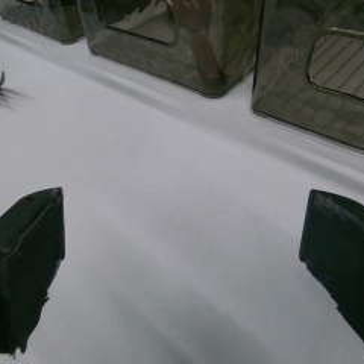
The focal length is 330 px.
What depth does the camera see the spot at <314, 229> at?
The spot at <314, 229> sits about 9.6 cm away.
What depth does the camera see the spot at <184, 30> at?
The spot at <184, 30> sits about 21.7 cm away.
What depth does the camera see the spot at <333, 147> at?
The spot at <333, 147> sits about 19.8 cm away.
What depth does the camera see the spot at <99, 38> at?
The spot at <99, 38> sits about 27.9 cm away.
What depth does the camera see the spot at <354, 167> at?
The spot at <354, 167> sits about 18.6 cm away.
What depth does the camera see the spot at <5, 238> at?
The spot at <5, 238> sits about 6.4 cm away.
